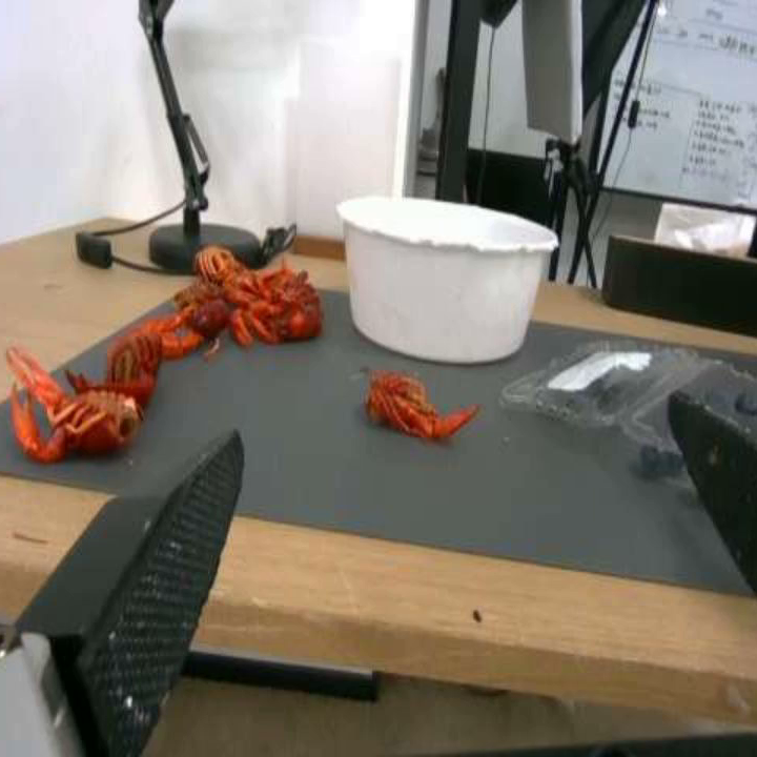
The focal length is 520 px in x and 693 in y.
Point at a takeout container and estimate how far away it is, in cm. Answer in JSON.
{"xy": [443, 274], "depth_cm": 44.0}
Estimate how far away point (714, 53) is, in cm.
223.8
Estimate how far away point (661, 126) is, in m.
2.329
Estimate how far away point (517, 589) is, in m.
0.252
